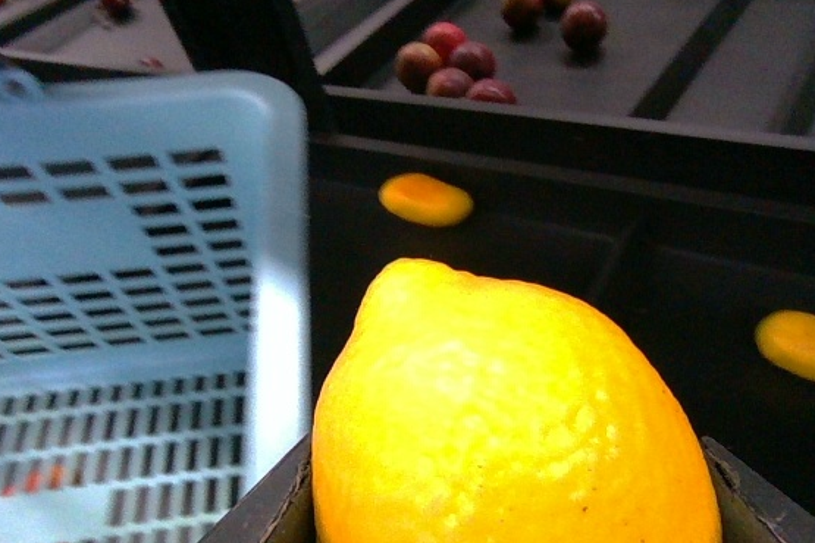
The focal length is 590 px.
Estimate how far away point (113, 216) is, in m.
0.300
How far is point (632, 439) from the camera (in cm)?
7.5
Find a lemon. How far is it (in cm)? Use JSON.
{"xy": [513, 480], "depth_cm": 7.0}
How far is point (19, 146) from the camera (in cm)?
26.7
